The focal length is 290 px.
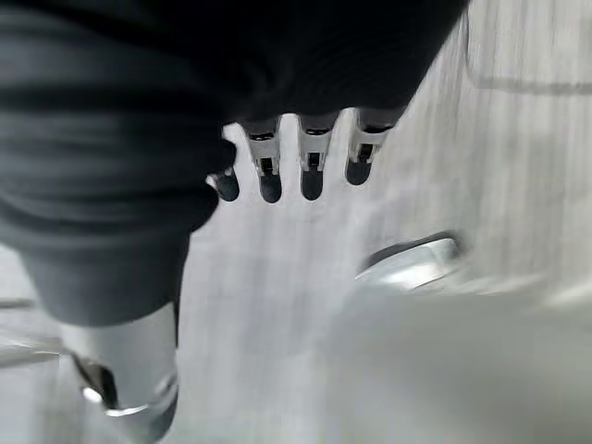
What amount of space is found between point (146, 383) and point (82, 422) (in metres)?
0.953

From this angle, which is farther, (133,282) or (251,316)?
(251,316)

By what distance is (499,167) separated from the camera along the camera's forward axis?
0.560 meters

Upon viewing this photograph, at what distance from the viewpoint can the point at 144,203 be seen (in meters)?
0.060

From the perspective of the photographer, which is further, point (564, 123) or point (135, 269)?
point (564, 123)

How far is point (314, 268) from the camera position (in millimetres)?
632

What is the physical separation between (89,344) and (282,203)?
1.961 feet

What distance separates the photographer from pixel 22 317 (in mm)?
854

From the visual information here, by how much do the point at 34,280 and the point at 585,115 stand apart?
80.9cm

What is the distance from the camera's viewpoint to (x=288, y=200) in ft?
2.159

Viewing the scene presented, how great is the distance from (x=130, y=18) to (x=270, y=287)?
62.8 cm

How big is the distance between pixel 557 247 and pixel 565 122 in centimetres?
23.5

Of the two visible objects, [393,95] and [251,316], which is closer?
[393,95]

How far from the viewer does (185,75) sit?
0.051 metres

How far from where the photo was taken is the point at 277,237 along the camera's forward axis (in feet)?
2.160

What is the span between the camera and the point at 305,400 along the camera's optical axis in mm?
618

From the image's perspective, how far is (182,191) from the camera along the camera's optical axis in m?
0.063

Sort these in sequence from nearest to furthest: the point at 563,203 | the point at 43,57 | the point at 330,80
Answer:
the point at 43,57, the point at 330,80, the point at 563,203

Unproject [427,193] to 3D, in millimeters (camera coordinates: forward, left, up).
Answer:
(587, -294, 87)

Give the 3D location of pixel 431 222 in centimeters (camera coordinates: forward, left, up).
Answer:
(58.1, -29.8, 2.9)

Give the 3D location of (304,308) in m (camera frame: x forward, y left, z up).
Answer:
(0.631, -0.051, -0.155)

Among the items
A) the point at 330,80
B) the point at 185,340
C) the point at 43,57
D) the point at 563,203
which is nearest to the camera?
the point at 43,57

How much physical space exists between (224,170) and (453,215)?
24.24 inches
